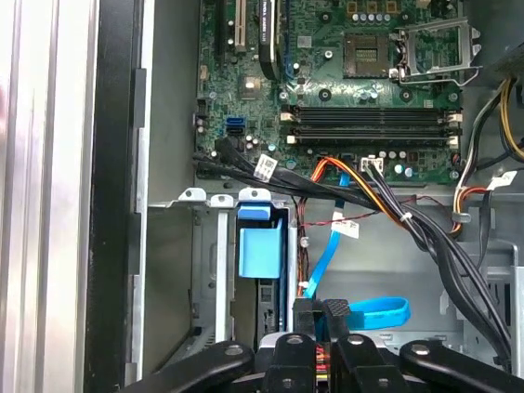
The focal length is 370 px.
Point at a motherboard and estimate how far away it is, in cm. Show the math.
Location: (304, 26)
Opposite edges: (200, 65), (448, 65)
Size in pixels = 448 - 200 = 248 px
Physical size ≈ 23.0 cm
Depth = focal length × physical size / size in pixels = 370 × 23.0 / 248 = 34.3 cm
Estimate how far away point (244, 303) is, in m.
0.20
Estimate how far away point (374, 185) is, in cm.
29.3
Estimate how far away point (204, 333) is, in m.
0.33
